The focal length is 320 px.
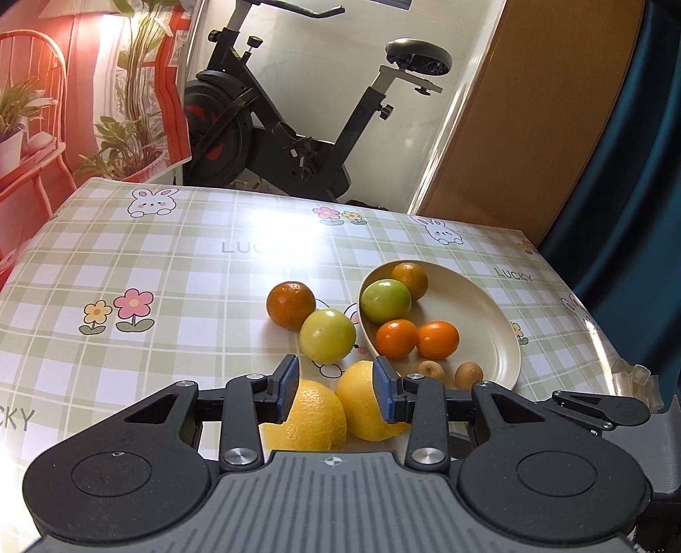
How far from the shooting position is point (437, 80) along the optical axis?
3.127ft

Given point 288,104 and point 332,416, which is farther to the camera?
point 288,104

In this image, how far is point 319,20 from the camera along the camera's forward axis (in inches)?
35.81

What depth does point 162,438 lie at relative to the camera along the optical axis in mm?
60

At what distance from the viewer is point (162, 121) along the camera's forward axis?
84.9 centimetres

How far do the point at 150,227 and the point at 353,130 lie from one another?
2.526 ft

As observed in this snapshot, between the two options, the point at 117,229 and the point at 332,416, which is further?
the point at 117,229

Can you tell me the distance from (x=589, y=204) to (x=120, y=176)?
1228 mm

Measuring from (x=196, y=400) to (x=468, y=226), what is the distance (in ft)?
1.92

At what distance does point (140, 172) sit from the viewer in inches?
32.49

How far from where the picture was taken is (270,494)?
5.0cm

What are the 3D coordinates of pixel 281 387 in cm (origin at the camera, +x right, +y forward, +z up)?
(-1.8, 10.7, -3.5)

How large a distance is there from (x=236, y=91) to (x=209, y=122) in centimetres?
16.7

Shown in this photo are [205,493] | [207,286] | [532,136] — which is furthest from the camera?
[532,136]

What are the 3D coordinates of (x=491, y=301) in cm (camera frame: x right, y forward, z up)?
(18.8, 34.7, -1.6)

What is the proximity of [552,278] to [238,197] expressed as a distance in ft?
1.86

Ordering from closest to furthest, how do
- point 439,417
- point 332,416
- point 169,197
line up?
1. point 439,417
2. point 332,416
3. point 169,197

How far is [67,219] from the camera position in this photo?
0.30 m

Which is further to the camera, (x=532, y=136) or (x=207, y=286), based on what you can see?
(x=532, y=136)

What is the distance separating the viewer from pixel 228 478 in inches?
2.10

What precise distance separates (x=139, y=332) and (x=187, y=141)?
1009mm

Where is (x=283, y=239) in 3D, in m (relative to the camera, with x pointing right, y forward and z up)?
(-0.061, 0.380, 0.058)

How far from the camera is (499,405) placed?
0.08 meters
